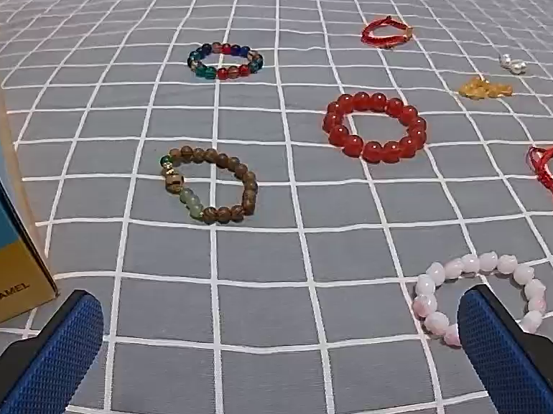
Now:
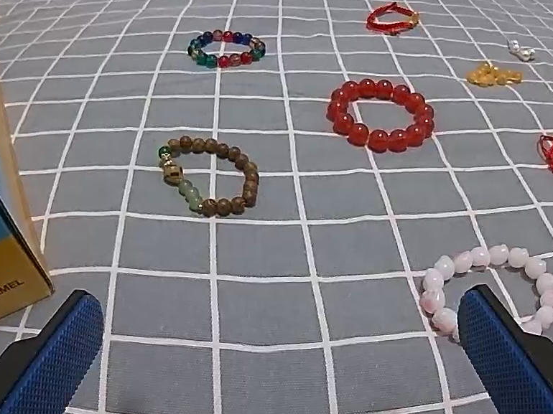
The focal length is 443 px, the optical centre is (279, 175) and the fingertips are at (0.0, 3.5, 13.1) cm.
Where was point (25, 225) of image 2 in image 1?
[31, 230]
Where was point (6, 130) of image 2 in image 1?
[9, 137]
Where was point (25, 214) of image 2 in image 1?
[30, 219]
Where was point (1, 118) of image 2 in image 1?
[4, 125]
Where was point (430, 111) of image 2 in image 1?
[423, 123]
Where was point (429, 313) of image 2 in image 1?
[421, 317]
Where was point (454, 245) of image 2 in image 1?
[445, 252]
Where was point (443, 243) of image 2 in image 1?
[434, 250]
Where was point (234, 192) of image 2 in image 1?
[233, 201]
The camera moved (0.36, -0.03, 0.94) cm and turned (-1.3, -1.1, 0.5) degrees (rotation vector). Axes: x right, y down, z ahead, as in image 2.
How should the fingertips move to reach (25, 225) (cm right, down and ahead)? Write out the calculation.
In image 1: (31, 230)
Lens distortion: too large to triangulate
Estimated depth: about 19.1 cm
Right of the camera: about -12.5 cm
Down from the camera: about 2.5 cm
From the fingertips = (right, down, depth) - fingertips = (-12.5, 2.5, 19.1) - (0.0, 3.5, 13.1) = (-12.5, -1.0, 6.0) cm
Between the fingers? no
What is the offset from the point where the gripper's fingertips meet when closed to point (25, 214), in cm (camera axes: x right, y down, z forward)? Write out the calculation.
In image 1: (30, 219)
Lens distortion: too large to triangulate
Estimated depth: about 20.8 cm
Right of the camera: about -13.5 cm
Down from the camera: about 2.1 cm
From the fingertips = (right, down, depth) - fingertips = (-13.5, 2.1, 20.8) - (0.0, 3.5, 13.1) = (-13.5, -1.4, 7.7) cm
Between the fingers? no
